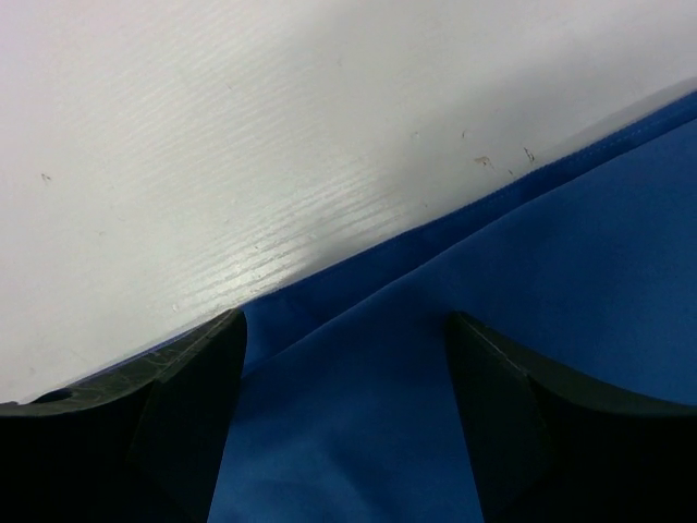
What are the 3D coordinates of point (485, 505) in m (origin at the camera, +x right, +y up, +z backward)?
(0.035, -0.061, -0.106)

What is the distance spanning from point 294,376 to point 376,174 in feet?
0.26

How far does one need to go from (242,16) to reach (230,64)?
0.059ft

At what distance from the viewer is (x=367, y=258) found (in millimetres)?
162

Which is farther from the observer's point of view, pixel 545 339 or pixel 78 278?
pixel 78 278

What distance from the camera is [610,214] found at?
139 mm

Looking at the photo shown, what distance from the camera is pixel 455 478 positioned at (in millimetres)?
153

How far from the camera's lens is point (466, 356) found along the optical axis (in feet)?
0.40

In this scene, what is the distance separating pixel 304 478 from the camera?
156 mm

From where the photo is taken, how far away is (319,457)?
15.2cm

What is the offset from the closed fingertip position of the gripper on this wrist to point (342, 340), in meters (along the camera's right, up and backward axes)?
(0.002, -0.008, 0.004)

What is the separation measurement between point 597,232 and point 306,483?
0.439ft

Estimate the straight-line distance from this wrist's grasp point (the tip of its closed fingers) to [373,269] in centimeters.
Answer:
2.4

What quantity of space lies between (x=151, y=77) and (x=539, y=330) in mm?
173

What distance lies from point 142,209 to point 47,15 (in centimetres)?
8.7

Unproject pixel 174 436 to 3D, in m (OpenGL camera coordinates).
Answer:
(-0.036, -0.037, -0.090)

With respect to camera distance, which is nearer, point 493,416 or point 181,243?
point 493,416

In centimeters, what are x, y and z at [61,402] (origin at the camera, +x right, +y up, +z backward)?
(-4.7, -2.4, -7.1)

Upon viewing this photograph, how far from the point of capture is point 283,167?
0.16m

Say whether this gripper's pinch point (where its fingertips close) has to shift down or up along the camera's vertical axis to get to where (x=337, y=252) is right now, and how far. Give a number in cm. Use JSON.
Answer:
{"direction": "up", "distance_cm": 2.2}

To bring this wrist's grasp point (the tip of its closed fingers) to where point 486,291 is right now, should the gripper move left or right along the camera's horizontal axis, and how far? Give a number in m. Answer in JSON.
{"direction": "right", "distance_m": 0.050}

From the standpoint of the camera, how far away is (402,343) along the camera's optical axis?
0.15 metres

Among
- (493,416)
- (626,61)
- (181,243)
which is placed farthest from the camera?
(181,243)

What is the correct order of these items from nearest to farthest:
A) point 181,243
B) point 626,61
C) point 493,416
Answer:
point 493,416 < point 626,61 < point 181,243

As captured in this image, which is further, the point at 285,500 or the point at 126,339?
the point at 126,339

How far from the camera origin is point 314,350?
0.481 ft

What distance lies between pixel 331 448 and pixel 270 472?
2.6 centimetres
